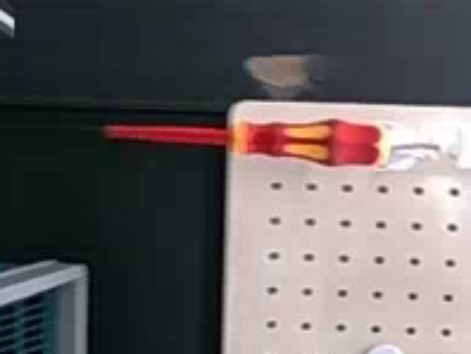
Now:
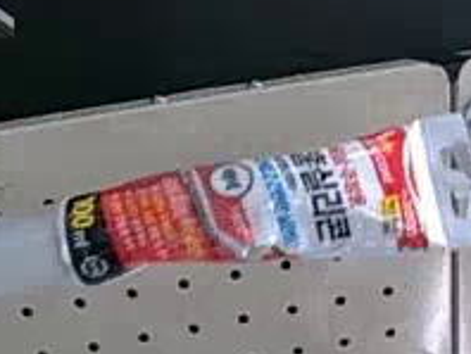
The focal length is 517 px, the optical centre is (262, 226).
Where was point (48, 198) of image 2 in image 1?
hidden
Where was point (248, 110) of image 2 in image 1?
out of view
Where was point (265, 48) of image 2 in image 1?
out of view
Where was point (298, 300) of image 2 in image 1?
out of view
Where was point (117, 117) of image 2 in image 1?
out of view
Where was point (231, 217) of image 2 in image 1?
out of view
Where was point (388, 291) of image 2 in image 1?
out of view
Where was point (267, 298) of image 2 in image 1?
out of view
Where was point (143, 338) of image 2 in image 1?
out of view
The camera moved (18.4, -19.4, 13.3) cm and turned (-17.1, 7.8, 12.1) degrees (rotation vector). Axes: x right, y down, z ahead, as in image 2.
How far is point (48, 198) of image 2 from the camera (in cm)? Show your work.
In image 1: hidden, so can't triangulate
Estimated depth ≈ 26.3 cm
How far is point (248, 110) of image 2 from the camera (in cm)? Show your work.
In image 1: out of view, so can't triangulate
Estimated depth ≈ 26.1 cm
